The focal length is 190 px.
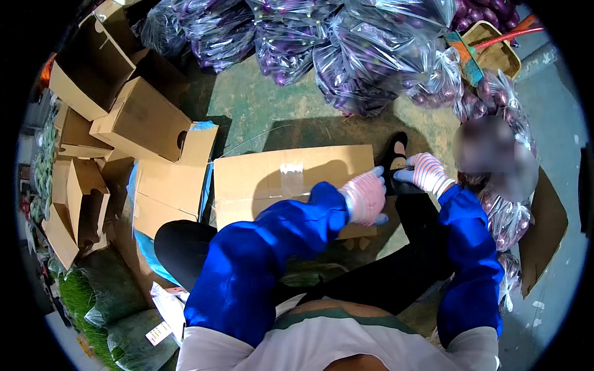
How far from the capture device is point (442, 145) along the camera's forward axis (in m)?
0.660

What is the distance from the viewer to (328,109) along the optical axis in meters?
0.691

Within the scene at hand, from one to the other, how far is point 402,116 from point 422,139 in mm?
127

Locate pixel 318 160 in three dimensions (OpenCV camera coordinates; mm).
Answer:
(32, -60, 379)

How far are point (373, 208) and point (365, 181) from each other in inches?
2.12

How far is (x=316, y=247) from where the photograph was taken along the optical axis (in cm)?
25.9

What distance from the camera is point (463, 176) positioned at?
630 millimetres

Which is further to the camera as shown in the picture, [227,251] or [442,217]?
[442,217]

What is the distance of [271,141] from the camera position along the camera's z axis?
709mm

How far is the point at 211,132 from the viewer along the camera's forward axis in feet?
2.017

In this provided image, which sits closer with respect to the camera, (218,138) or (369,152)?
(369,152)

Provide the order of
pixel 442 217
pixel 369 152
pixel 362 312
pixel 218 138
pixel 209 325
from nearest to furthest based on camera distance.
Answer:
1. pixel 209 325
2. pixel 362 312
3. pixel 442 217
4. pixel 369 152
5. pixel 218 138

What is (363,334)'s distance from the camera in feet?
0.559

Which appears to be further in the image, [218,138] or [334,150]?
[218,138]

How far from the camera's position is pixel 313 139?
2.284 ft

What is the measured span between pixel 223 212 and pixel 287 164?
175 millimetres

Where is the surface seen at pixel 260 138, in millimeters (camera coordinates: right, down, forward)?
(-166, -201, 708)

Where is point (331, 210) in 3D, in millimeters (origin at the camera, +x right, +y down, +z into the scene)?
(39, 29, 257)

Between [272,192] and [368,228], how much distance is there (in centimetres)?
20.7

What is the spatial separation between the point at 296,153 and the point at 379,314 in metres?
0.327

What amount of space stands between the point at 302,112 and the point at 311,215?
0.546 metres

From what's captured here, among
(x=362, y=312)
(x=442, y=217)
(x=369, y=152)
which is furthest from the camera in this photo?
(x=369, y=152)

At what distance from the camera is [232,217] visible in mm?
387
